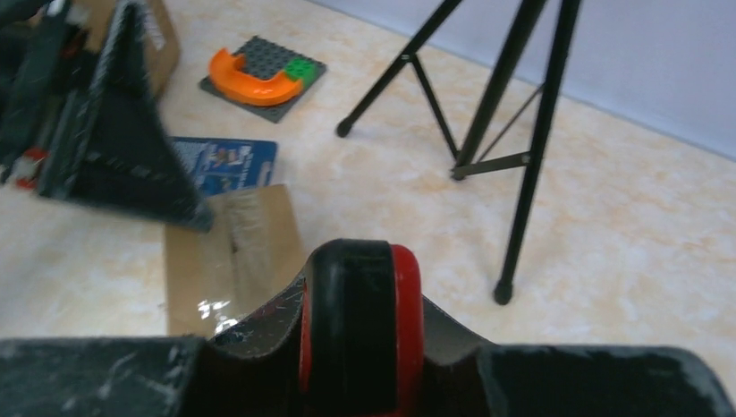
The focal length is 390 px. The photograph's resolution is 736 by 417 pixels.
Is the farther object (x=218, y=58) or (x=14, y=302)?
(x=218, y=58)

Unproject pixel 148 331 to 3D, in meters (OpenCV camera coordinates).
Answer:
(-0.204, 0.115, 0.356)

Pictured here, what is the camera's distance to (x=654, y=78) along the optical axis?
52.2cm

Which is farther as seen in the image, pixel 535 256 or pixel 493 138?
pixel 493 138

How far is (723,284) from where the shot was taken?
42.6cm

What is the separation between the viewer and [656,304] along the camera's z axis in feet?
1.337

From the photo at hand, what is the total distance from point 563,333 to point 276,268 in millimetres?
295

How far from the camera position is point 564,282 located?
1.358ft

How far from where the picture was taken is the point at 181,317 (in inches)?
9.99

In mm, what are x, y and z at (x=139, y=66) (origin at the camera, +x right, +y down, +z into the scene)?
(-111, -69, 185)

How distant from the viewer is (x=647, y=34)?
0.488 m

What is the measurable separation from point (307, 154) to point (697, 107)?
531 mm

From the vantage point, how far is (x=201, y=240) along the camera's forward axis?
277 mm

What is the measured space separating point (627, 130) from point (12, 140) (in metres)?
0.649

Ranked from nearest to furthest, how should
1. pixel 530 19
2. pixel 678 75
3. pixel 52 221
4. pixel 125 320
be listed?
1. pixel 530 19
2. pixel 125 320
3. pixel 52 221
4. pixel 678 75

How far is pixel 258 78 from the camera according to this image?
0.534 metres

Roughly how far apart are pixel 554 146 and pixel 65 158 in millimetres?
523

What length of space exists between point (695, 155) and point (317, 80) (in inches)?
21.04

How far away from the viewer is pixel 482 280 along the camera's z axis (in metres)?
0.408

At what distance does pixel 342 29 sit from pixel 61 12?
0.494m

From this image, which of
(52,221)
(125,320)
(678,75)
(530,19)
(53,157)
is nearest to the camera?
(53,157)

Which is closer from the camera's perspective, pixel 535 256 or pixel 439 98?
pixel 535 256

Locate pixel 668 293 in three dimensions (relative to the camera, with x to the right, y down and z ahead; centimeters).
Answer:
(32.6, 9.2, 41.5)
